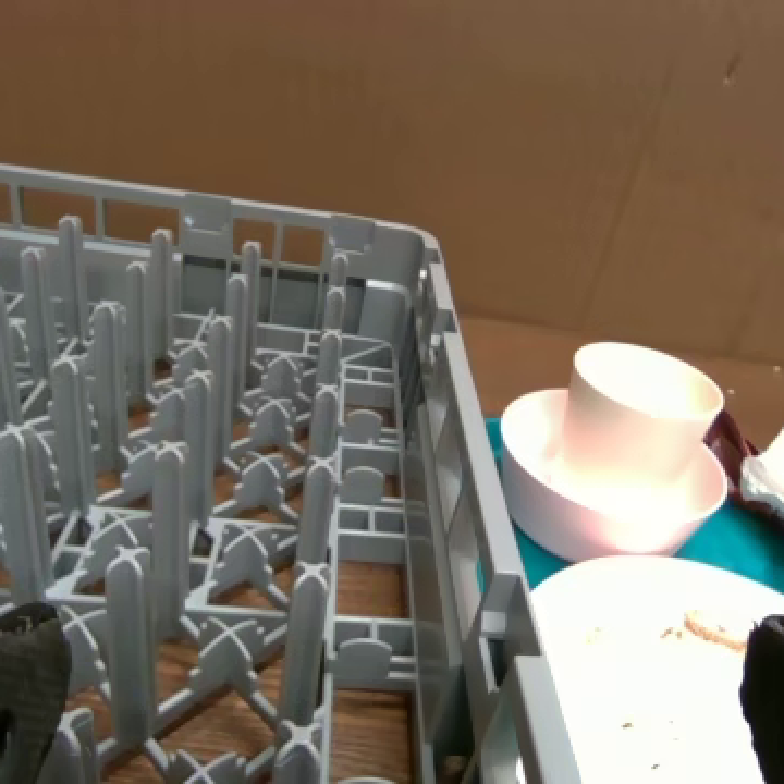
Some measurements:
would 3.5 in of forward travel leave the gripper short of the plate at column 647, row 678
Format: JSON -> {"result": true}
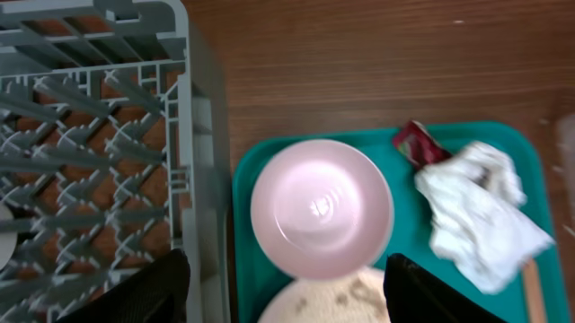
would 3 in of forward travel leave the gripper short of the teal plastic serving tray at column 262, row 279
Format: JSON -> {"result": true}
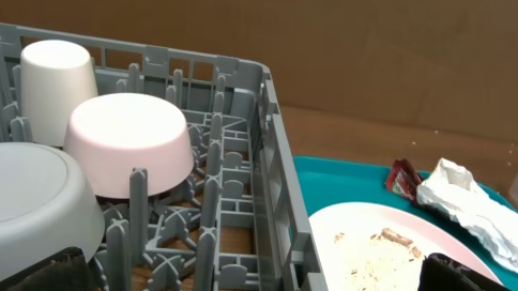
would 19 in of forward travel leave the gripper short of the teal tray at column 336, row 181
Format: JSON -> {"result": false}
